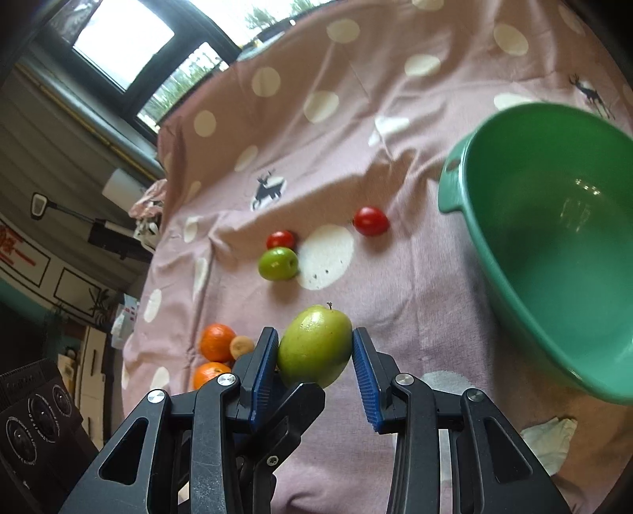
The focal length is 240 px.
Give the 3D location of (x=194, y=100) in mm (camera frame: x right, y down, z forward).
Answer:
(-299, -422, 439)

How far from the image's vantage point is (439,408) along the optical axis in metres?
0.066

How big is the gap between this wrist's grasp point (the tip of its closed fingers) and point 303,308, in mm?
96

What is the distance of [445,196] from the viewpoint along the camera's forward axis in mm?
114

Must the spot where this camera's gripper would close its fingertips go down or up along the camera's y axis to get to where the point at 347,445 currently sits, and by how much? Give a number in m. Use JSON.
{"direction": "down", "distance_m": 0.089}

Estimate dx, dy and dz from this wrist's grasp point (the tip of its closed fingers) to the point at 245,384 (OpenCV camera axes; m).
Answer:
(-0.026, 0.004, -0.052)

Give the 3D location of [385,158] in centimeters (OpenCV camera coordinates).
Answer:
(6.7, -10.8, 21.0)

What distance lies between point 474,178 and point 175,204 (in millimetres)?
695

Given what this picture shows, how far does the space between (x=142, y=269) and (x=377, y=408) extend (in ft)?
7.066

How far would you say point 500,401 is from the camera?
9.5 cm

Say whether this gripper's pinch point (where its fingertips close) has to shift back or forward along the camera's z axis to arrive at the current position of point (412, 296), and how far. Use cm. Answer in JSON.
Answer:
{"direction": "forward", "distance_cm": 3.6}

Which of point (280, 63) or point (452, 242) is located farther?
point (280, 63)

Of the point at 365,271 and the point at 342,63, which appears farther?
the point at 342,63

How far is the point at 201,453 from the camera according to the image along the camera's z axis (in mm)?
45

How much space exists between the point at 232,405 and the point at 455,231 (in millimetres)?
161

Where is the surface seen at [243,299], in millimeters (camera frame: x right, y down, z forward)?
(-85, 34, 276)

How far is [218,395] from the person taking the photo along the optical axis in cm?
6.8

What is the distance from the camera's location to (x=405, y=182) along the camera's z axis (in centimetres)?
18.8

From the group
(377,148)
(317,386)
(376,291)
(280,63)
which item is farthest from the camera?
(280,63)

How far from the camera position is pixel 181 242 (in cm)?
45.1

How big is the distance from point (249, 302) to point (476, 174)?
0.248 meters

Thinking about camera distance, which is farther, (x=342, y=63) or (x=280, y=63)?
(x=280, y=63)

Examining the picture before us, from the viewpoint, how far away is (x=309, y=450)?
15.4cm

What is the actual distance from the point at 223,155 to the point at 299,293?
1.476 ft

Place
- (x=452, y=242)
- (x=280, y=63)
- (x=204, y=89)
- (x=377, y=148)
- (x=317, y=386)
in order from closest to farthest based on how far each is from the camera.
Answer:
(x=317, y=386)
(x=452, y=242)
(x=377, y=148)
(x=280, y=63)
(x=204, y=89)

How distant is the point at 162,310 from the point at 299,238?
0.299 metres

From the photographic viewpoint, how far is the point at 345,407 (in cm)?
15.8
